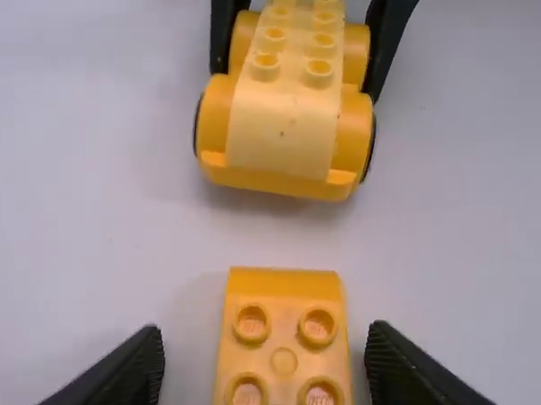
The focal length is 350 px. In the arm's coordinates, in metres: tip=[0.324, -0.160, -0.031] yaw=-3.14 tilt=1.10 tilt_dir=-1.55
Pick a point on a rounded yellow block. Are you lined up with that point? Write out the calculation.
Rounded yellow block: at (356, 35)
Where the gripper would land if lowered vertically: (266, 342)
Offset right in the picture ≈ 0.036 m
Offset up in the picture ≈ 0.108 m
Picture right, in the arm's axes = (cos(yaw), sin(yaw)) = (cos(-3.14), sin(-3.14)) = (-1.000, -0.002)
Picture up, in the arm's axes = (-sin(yaw), cos(yaw)) = (0.002, -1.000)
Move = offset right * picture right + offset up * picture up = 0.036 * (-1.000, -0.002) + 0.108 * (0.002, -1.000) = (-0.036, -0.108) m
New position = tip + move = (0.324, -0.160) + (-0.036, -0.108) = (0.288, -0.268) m
Length of the move = sqrt((-0.036)^2 + (-0.108)^2) = 0.114 m
Lined up (within 0.02 m)? 0.114 >= 0.02, so no
